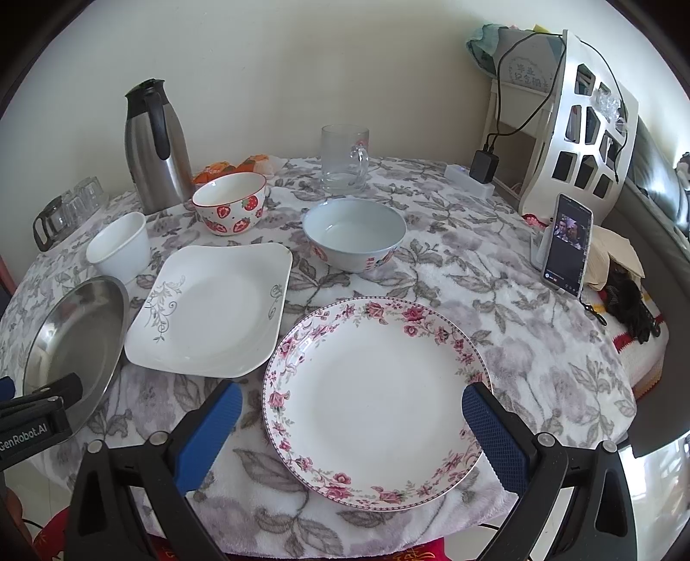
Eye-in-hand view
The point at (198,464) lies at roughly 6.2 centimetres from the camera.
In this image, the depth of the point at (255,184) is roughly 36.0 centimetres.
Comparing the point at (247,163) and the point at (557,299), the more distant object is the point at (247,163).
The distance from the camera to the point at (452,283) is 29.7 centimetres.
The real-world distance between the point at (198,464) and the point at (453,382) is approximately 20.3 centimetres.
Measured from the camera, the point at (490,496) is 14.7 centimetres away.
